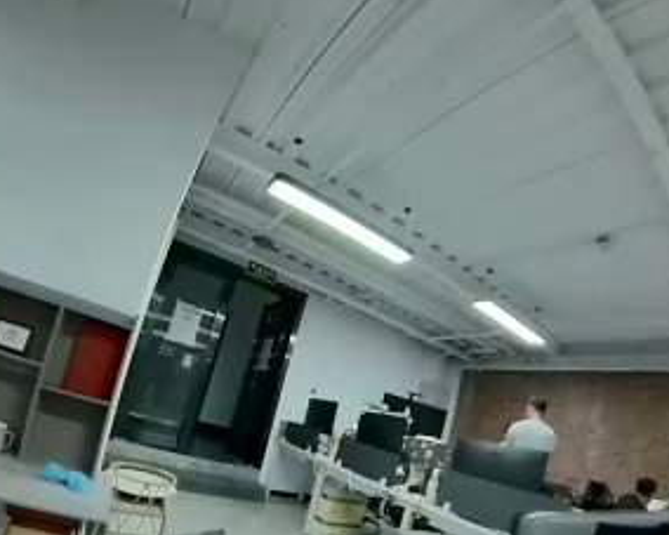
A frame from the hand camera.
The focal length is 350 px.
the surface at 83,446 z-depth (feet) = 3.3
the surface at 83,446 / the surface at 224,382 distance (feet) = 11.2
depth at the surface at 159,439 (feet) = 11.1
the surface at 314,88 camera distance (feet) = 7.0
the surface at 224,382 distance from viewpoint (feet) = 14.1
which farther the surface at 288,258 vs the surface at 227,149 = surface at 288,258
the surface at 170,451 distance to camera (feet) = 11.2
